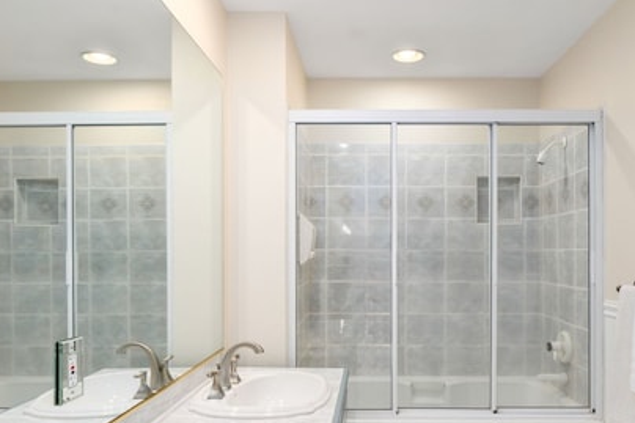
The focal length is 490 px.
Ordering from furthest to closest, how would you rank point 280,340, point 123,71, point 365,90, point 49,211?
point 365,90
point 280,340
point 123,71
point 49,211

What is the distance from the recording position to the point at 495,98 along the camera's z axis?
332cm

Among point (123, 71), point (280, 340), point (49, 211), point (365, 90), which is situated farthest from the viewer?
point (365, 90)

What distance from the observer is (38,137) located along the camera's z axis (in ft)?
3.64

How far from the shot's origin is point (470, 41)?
2.73 m

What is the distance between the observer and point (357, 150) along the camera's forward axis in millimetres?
2606

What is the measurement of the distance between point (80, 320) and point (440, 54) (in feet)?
7.92

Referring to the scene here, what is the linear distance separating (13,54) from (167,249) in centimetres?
79

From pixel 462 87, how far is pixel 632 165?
4.85 feet

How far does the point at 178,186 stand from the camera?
179 cm

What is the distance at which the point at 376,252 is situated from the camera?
2574mm

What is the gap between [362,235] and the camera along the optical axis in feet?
8.50

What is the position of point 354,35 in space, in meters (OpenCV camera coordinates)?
(0.21, -0.92, 2.70)

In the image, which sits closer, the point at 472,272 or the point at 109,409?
the point at 109,409

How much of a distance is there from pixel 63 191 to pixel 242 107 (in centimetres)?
135

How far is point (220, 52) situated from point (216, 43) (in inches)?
3.0

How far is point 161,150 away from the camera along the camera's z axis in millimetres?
1669

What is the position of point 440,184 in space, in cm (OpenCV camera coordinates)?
(65, -14, 258)

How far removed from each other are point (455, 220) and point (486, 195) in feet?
0.68

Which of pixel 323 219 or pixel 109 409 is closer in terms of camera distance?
pixel 109 409

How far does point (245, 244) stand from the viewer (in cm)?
240

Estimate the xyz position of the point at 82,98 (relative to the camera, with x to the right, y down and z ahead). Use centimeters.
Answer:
(-56, -27, 130)
